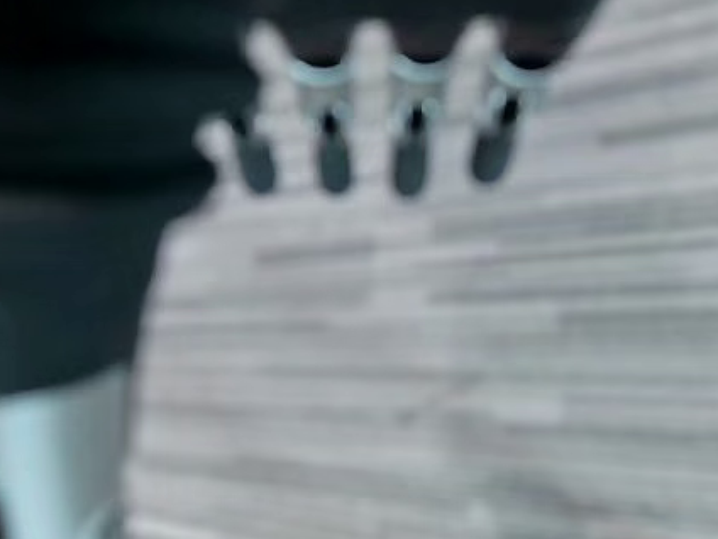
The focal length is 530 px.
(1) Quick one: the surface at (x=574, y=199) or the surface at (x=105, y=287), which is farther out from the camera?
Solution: The surface at (x=574, y=199)
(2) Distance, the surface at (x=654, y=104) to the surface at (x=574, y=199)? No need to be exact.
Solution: 14 cm
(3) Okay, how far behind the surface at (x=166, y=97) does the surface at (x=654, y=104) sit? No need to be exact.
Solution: 52 cm
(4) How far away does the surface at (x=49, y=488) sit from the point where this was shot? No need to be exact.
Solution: 11 cm
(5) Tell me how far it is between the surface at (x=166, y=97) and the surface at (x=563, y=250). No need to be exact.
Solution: 58 cm
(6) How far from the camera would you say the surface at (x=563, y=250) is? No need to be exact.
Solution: 59 cm
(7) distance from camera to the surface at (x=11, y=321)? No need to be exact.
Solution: 9 cm
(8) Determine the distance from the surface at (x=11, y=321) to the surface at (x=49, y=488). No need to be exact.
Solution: 5 cm
